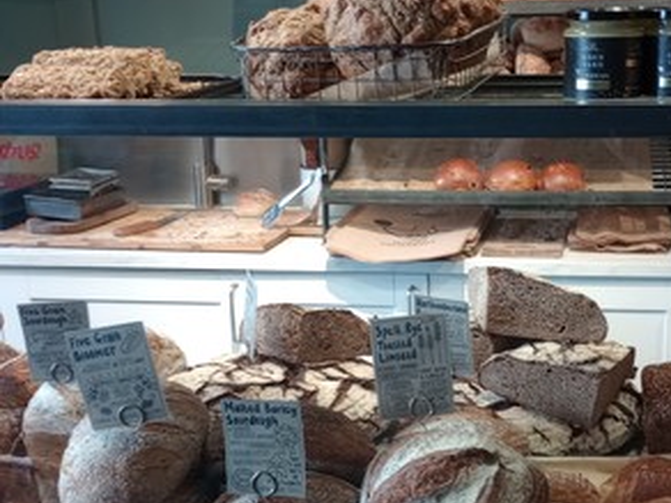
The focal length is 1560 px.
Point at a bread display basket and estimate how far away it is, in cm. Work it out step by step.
Location: (368, 67)
Endpoints: (242, 76), (495, 60)
Span in the image = sqrt((495 - 242)**2 + (76 - 60)**2) = 254 px
Real span ~ 26.9 cm
Depth = focal length * real span / span in the image = 1560 * 26.9 / 254 = 165.2 cm
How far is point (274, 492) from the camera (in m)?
1.646
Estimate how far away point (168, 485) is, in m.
1.674
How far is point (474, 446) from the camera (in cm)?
165.0
